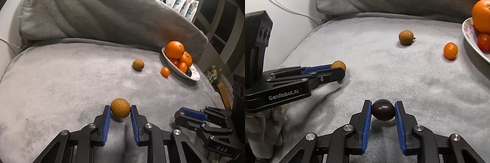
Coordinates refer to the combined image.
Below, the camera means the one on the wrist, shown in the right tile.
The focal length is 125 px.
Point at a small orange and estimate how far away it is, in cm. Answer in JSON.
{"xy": [450, 50], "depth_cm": 16.5}
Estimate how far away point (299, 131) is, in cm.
14.0
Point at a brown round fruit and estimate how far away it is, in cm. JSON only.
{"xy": [405, 37], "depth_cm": 20.7}
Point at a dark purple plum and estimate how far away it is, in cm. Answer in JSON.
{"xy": [382, 110], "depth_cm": 11.0}
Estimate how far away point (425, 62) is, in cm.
18.1
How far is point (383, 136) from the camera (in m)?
0.119
